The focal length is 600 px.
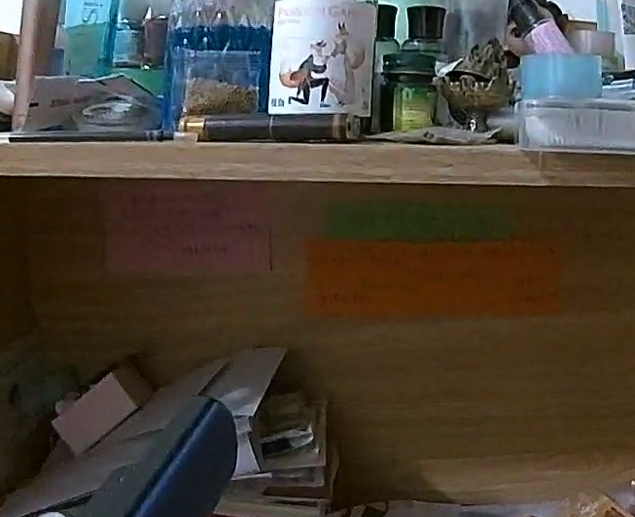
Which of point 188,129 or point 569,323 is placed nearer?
point 188,129

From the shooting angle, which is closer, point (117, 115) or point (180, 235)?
point (117, 115)

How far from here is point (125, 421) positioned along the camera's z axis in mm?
426

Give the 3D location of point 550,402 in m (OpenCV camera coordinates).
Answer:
(0.197, 0.128, 0.479)

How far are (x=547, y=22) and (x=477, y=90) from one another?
0.108 meters

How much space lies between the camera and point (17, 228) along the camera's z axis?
481 millimetres

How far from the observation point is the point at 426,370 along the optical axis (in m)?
0.485

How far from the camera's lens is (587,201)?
1.438 ft

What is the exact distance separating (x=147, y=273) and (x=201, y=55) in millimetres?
257

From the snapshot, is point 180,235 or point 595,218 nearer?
point 595,218

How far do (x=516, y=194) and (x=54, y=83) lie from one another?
1.114 ft

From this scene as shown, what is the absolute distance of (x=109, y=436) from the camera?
0.408 meters

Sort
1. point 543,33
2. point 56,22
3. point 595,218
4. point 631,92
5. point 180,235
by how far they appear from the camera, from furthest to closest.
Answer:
1. point 180,235
2. point 595,218
3. point 543,33
4. point 56,22
5. point 631,92

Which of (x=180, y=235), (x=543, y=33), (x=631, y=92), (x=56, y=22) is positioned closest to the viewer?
(x=631, y=92)

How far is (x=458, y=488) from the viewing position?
50.6cm

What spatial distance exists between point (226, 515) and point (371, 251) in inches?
9.23

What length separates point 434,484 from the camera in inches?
19.99

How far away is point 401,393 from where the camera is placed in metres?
0.492

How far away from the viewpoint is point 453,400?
19.21 inches

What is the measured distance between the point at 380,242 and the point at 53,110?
27.2cm

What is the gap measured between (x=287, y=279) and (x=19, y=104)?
26.1cm

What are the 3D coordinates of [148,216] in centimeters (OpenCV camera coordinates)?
(-14.2, -3.2, 48.2)

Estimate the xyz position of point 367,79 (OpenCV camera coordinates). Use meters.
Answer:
(0.021, -0.084, 0.272)
